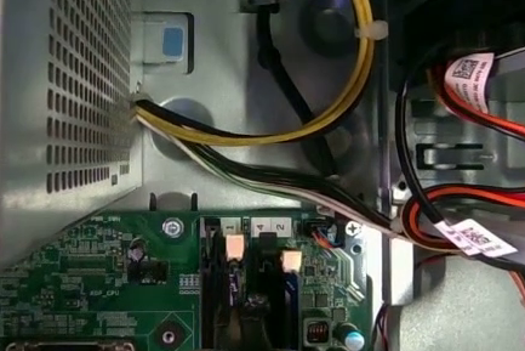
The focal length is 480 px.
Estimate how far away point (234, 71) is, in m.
0.208
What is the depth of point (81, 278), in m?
0.191
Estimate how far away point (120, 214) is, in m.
0.193
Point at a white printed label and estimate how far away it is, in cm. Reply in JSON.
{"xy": [468, 73], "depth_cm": 14.0}
